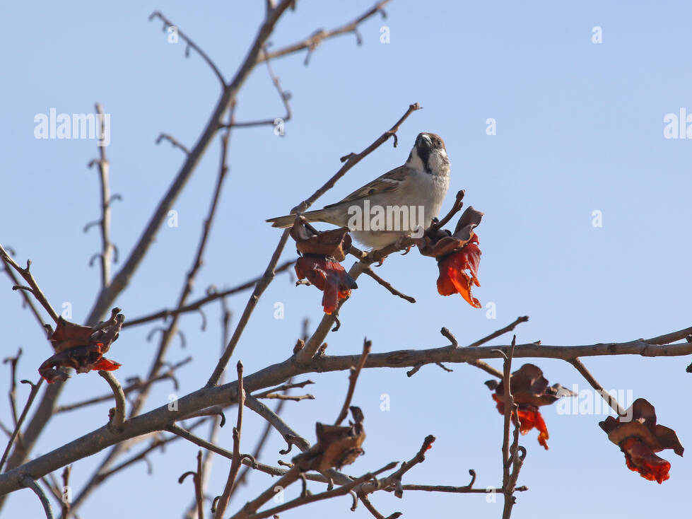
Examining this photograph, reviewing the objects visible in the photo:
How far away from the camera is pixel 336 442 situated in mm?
1896

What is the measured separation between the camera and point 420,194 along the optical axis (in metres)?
6.07

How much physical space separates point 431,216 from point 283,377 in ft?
11.0

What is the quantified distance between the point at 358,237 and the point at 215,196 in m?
1.40

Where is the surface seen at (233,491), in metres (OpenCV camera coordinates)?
(-0.25, 0.52, 2.05)

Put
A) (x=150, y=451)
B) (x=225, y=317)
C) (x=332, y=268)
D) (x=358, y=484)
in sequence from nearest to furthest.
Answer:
(x=358, y=484)
(x=332, y=268)
(x=150, y=451)
(x=225, y=317)

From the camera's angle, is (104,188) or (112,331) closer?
(112,331)

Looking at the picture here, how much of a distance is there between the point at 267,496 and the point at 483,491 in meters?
0.81

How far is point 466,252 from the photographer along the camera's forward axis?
258 cm

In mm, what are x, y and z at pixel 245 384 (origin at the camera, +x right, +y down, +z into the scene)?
(-311, 387, 2803)

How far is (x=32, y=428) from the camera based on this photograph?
468 centimetres

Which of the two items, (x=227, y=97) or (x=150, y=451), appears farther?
(x=227, y=97)

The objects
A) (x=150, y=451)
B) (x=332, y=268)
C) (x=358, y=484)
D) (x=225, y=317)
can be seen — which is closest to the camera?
(x=358, y=484)

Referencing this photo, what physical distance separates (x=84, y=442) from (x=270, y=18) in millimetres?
3011

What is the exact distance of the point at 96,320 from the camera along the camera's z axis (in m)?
4.83

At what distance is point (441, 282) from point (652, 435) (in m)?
0.77

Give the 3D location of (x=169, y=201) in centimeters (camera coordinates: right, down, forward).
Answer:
(-98, -32, 507)

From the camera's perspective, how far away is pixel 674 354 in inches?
97.8

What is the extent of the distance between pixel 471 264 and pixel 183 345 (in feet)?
9.04

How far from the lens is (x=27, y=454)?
14.5 ft

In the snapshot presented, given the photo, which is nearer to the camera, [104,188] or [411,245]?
[411,245]

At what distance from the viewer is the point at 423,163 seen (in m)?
6.32

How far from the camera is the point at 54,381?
256 centimetres
